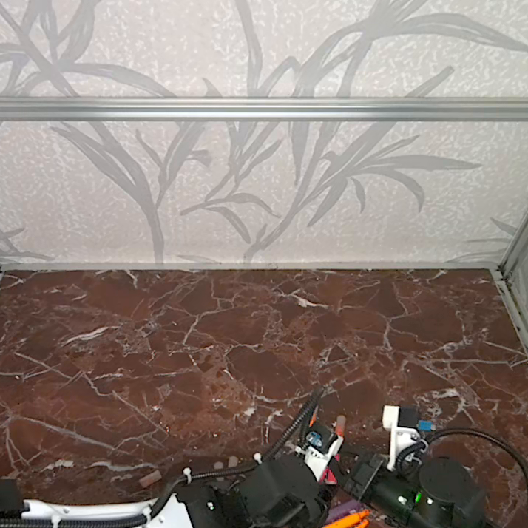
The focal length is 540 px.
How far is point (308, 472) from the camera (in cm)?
61.8
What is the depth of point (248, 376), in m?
1.058
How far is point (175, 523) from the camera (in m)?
0.554
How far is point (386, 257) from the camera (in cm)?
127.5
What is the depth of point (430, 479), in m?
0.629
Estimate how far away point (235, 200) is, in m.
1.149
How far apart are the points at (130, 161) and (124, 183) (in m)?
0.055
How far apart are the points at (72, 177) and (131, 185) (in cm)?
11.8
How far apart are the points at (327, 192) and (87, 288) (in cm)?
55.7
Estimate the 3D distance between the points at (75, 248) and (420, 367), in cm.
78.8
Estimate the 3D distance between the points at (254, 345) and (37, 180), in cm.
55.1
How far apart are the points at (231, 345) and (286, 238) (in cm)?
29.3
